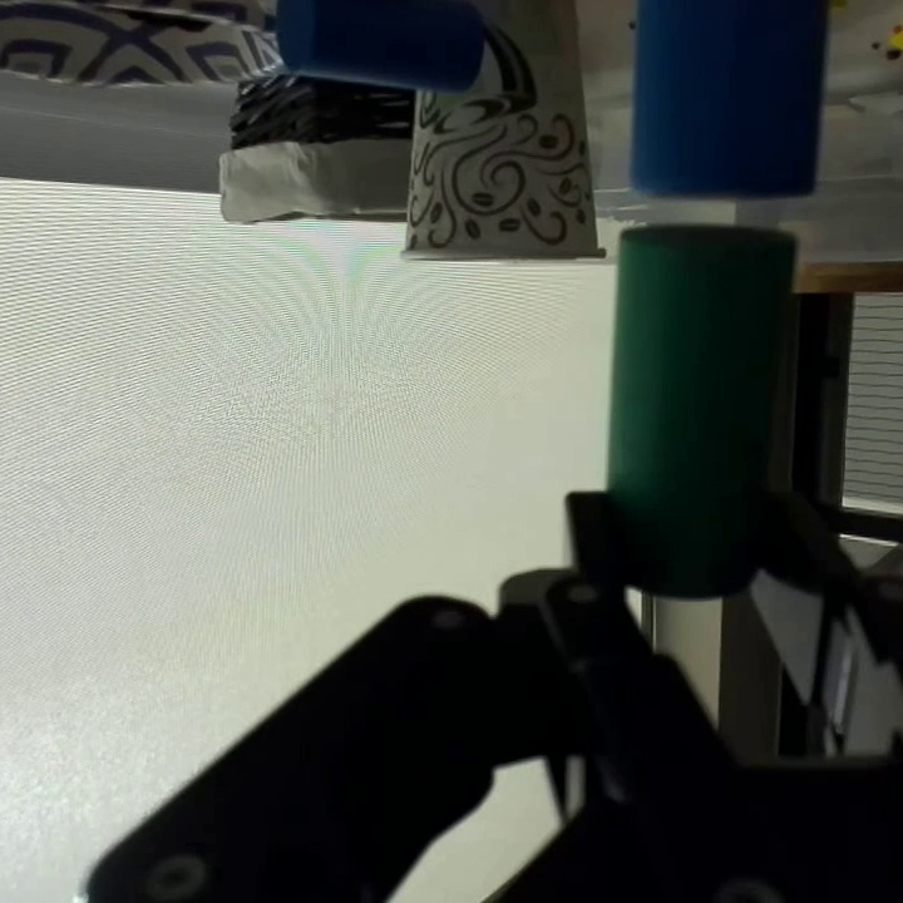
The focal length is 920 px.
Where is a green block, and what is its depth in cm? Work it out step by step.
Pixel: (701, 401)
Endpoints: (683, 597), (709, 225)
Span in pixels = sqrt((709 - 683)^2 + (597 - 225)^2) = 373 px
True span: about 6.0 cm
Depth = focal length * true span / span in pixels = 920 * 6.0 / 373 = 14.8 cm
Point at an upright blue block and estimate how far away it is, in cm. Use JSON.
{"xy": [731, 102], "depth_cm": 13.3}
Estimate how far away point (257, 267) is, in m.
0.744
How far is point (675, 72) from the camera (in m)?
0.134
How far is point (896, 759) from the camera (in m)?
0.096
